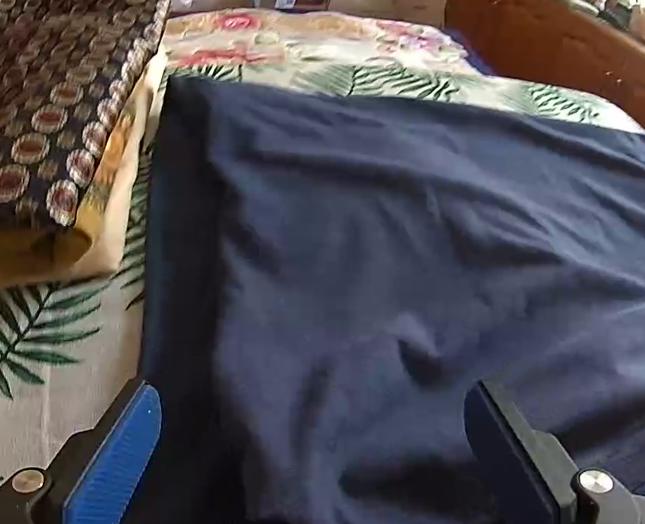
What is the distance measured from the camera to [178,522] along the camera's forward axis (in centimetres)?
11.8

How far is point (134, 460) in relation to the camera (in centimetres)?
9.1

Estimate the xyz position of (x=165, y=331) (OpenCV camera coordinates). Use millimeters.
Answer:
(-57, 25, 163)

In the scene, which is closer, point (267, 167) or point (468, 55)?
point (267, 167)

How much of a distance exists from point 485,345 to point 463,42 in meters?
1.505

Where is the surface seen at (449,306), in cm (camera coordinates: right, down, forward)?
(5.3, 1.8, 19.0)

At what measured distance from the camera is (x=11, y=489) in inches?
2.43

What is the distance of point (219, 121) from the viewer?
0.826 ft

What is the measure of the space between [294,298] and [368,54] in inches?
44.27

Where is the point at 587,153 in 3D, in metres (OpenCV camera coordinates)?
(0.214, -0.087, 0.324)

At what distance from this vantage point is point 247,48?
1.057 metres

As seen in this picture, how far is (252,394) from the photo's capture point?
14.5 cm

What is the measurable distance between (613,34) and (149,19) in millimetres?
1579

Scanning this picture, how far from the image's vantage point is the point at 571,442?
5.90 inches

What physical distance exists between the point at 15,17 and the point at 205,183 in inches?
8.40

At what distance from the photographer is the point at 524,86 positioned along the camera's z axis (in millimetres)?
431

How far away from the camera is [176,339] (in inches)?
6.32

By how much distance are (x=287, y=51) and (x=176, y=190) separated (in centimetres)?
97.8

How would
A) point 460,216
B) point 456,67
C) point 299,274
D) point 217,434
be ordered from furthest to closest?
1. point 456,67
2. point 460,216
3. point 299,274
4. point 217,434

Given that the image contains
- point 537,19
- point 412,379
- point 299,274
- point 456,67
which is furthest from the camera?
point 537,19

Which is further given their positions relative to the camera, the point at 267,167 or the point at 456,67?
the point at 456,67

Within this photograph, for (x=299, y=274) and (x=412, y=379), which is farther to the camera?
(x=299, y=274)

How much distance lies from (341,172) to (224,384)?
13.6 centimetres
